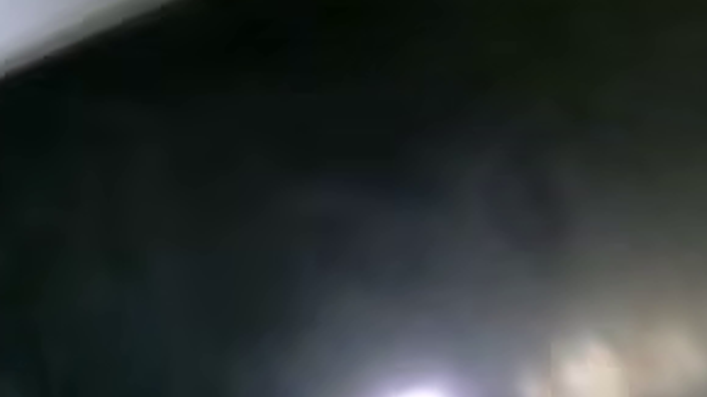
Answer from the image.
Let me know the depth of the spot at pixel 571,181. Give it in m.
The spot at pixel 571,181 sits 0.257 metres from the camera.
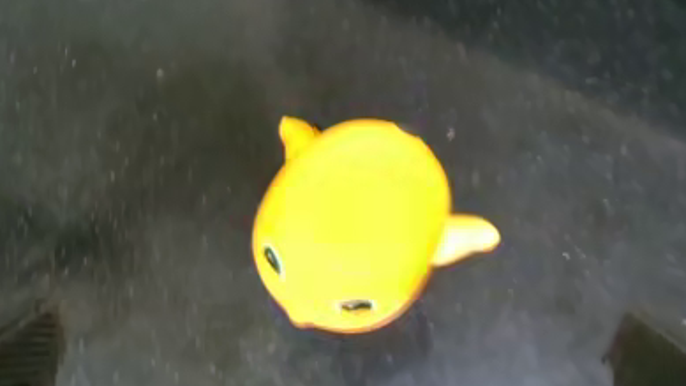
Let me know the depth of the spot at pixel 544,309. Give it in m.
The spot at pixel 544,309 sits 0.292 metres from the camera.
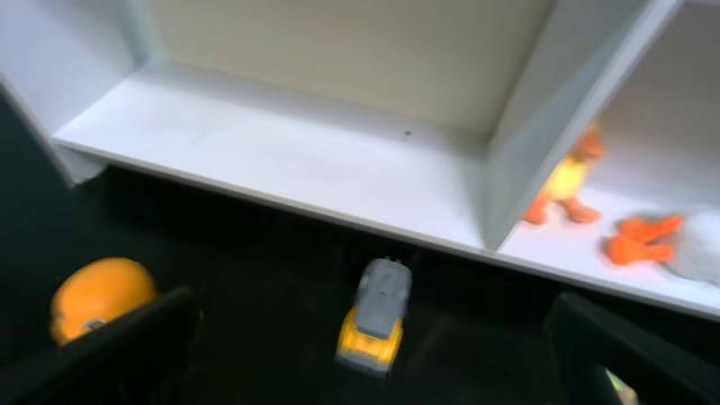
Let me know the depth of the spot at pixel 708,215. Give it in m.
The spot at pixel 708,215 sits 0.360 metres from the camera.
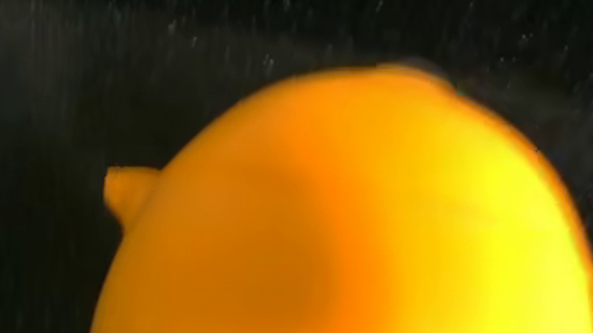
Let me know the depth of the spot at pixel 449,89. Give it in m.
The spot at pixel 449,89 sits 0.217 metres from the camera.
